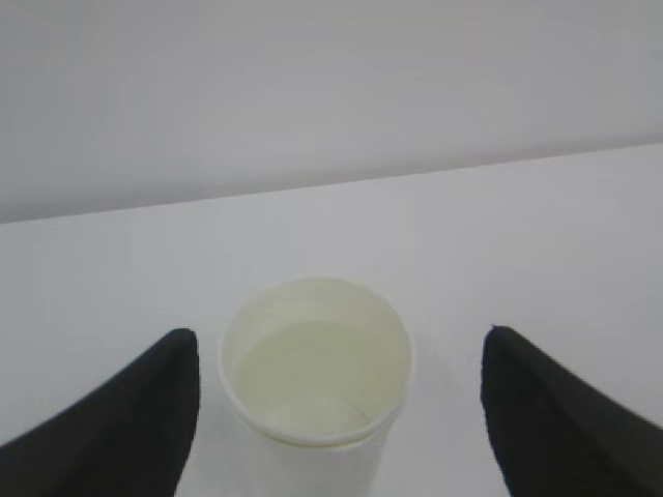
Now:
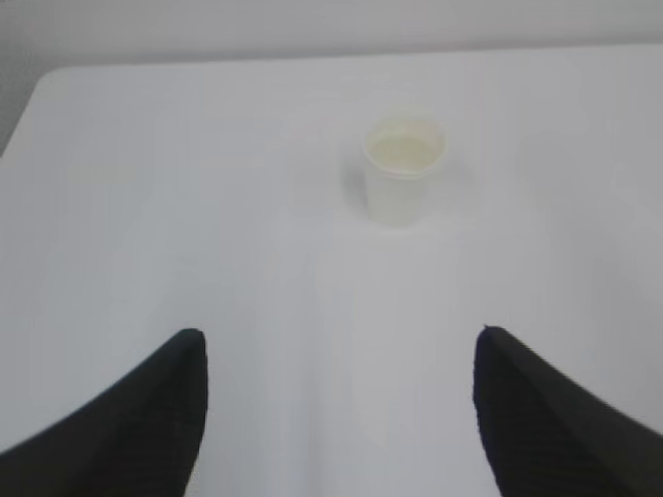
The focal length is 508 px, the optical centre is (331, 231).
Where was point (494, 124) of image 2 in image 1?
[448, 292]
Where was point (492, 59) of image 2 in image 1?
[410, 203]
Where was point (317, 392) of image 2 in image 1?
out of view
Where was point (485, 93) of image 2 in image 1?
[417, 248]
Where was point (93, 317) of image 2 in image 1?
out of view
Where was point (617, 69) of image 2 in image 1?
[573, 200]
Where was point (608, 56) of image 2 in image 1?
[552, 186]
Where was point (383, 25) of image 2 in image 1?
[252, 173]
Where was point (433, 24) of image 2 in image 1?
[320, 167]
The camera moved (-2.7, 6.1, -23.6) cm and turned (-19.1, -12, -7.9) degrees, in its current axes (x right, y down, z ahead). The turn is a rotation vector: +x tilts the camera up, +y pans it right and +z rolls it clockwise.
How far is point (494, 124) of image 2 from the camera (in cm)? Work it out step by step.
Match in image 1: (448, 292)
Lens distortion: small
Without the rotation = (448, 292) rotated by (19.1, 12, 7.9) degrees = (572, 144)
Parallax in x = 572 - 494 = 78 px
Pixels from centre = 572 - 331 = 241 px
Depth = (focal length × move right - pixels from centre × move ahead) / parallax = (508 × (-2.7) - 241 × (-23.6)) / 78 = (-1371.6 - (-5687.6)) / 78 = 4316 / 78 = 55.3 cm
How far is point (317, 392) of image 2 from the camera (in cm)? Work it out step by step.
Match in image 1: out of view, so can't triangulate
Estimated depth ≈ 37.7 cm
